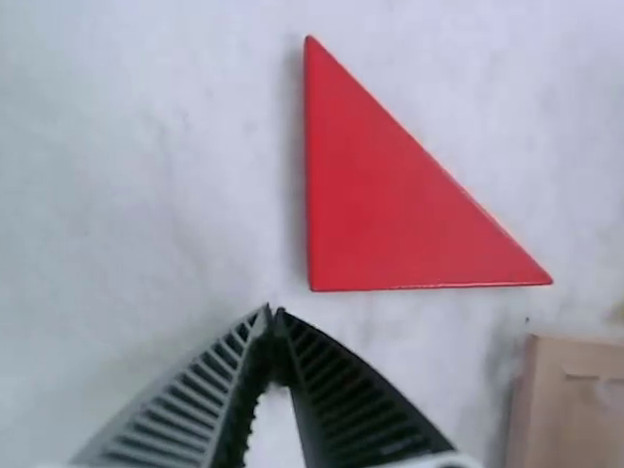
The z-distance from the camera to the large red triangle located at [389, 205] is 126 millimeters.
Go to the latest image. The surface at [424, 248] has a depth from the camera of 127 millimeters.
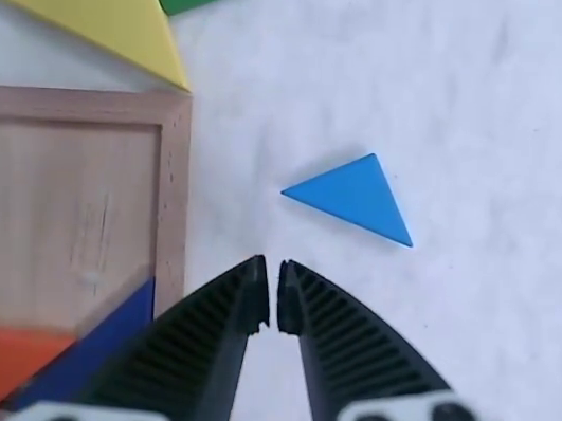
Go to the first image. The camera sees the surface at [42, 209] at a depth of 125 millimeters.
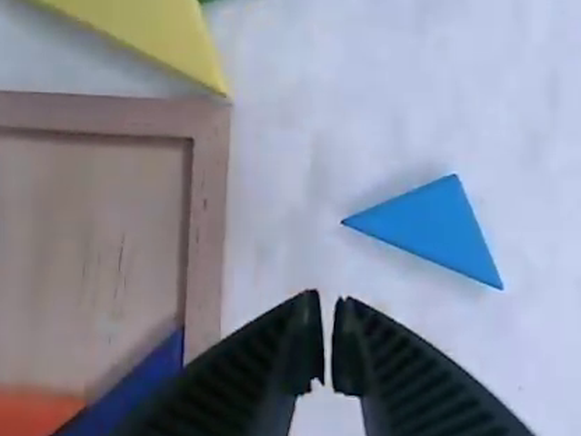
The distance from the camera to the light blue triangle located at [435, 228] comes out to 169 millimeters.
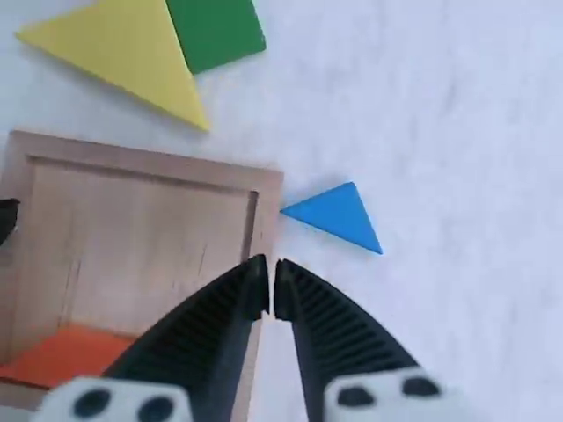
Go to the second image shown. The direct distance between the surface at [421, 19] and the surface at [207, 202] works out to 99 millimeters.
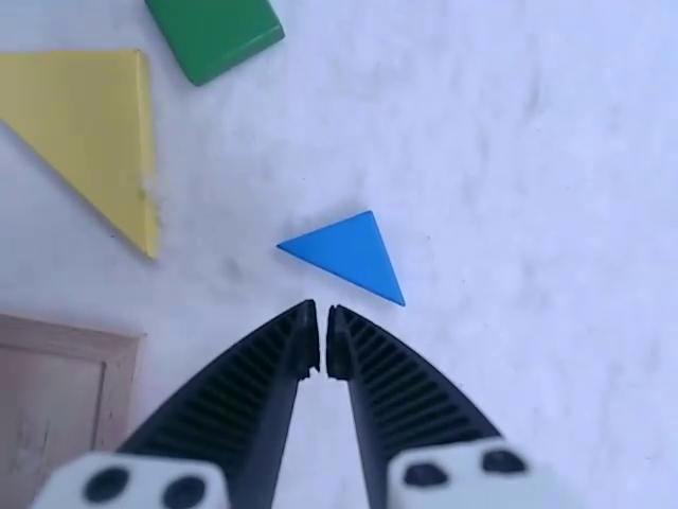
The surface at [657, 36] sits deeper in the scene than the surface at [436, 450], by 87 millimeters.
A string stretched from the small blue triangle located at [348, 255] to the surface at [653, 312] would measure 109 millimeters.
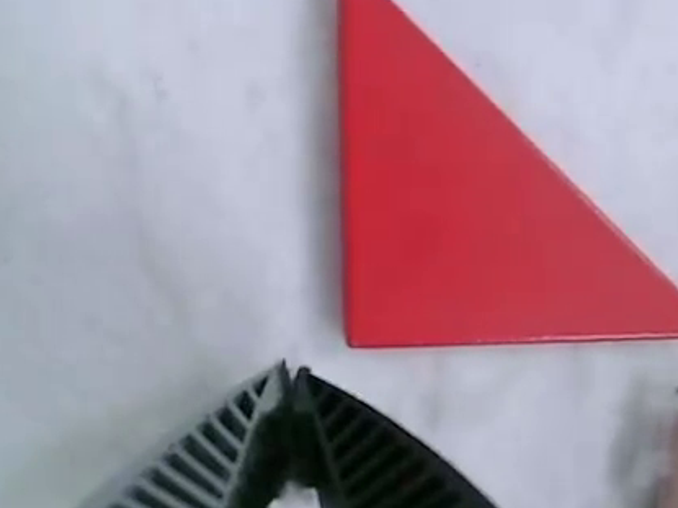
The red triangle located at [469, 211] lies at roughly 127 millimeters from the camera.
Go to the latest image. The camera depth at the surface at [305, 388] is 117 millimeters.
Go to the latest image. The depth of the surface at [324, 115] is 133 millimeters.
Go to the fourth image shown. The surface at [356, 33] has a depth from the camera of 179 millimeters.
